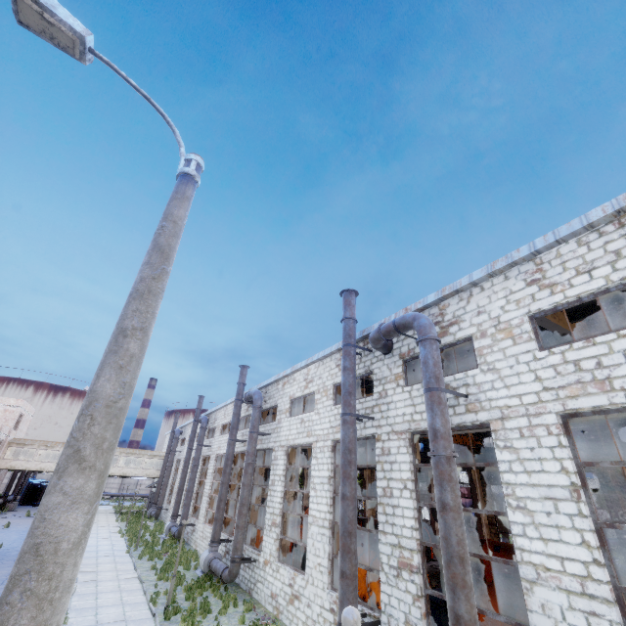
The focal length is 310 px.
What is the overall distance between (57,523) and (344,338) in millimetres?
11459

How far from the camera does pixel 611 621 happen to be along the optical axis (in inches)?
217

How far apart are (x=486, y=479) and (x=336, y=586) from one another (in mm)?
18446

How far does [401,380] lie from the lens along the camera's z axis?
37.5ft

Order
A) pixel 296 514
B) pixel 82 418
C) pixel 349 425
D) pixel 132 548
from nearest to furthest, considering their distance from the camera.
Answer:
pixel 82 418 < pixel 349 425 < pixel 296 514 < pixel 132 548

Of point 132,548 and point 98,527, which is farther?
point 98,527

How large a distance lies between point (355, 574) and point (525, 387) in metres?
7.48

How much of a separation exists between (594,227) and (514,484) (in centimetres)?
644

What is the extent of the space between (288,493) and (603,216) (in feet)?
57.7

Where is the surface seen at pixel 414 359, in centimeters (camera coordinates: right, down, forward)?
(368, 169, 1138)

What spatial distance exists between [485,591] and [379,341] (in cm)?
858

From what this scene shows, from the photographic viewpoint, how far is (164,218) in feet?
11.8

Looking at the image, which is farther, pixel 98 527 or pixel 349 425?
pixel 98 527

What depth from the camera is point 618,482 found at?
61.6 ft

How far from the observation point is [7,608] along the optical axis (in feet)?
6.37

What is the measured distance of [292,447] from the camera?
1697 centimetres

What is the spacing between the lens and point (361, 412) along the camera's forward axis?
12.8 m

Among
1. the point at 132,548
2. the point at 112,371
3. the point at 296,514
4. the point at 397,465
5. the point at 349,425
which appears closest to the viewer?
the point at 112,371

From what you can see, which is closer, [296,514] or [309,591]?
[309,591]

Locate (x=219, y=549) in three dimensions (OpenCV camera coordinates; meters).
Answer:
(-6.25, 15.80, 20.94)

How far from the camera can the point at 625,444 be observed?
62.4ft

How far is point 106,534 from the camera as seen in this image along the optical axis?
93.0ft

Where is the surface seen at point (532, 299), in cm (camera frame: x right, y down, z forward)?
(583, -35, 830)
